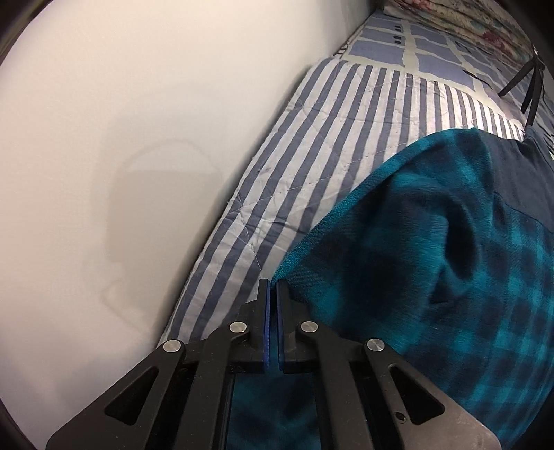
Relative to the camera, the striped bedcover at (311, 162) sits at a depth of 8.7 inches.
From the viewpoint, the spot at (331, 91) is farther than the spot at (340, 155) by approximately 1.8 inches.
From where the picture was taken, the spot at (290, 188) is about 8.5 inches away.
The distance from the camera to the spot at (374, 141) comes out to 8.3 inches.
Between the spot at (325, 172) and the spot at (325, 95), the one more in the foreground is the spot at (325, 172).
